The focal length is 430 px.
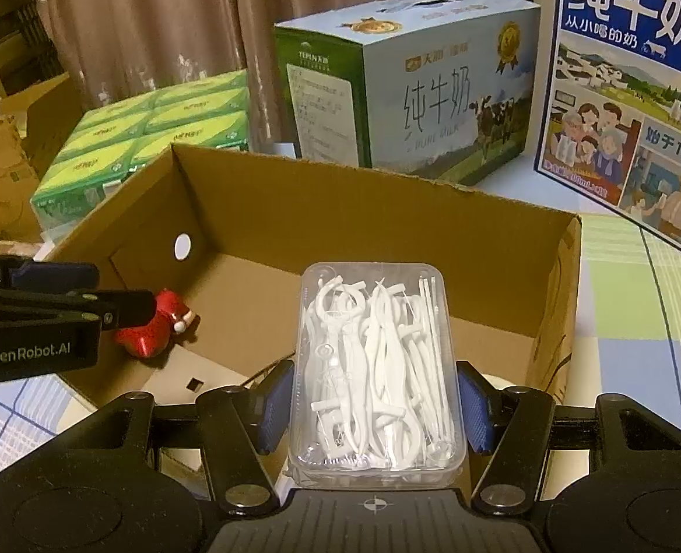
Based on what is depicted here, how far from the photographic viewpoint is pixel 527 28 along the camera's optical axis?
386mm

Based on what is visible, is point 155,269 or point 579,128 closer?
point 155,269

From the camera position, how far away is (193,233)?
41.6cm

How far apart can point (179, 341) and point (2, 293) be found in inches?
9.76

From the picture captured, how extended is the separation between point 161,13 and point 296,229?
1.361 meters

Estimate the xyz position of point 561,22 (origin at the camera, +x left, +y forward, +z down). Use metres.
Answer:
(-0.221, 0.347, -0.260)

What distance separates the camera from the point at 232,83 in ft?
1.756

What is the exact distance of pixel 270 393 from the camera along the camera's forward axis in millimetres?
108

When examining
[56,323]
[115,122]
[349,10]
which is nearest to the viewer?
[56,323]

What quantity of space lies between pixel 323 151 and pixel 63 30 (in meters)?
1.706

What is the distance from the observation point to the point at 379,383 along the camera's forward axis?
4.90 inches

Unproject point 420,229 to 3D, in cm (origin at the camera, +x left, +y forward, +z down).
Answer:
(-5.6, 30.0, -3.3)

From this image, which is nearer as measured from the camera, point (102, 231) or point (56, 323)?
point (56, 323)

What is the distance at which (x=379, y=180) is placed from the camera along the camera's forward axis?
285 mm

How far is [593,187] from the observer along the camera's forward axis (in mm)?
428

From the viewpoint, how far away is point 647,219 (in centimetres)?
38.7

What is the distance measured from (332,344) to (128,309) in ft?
0.385
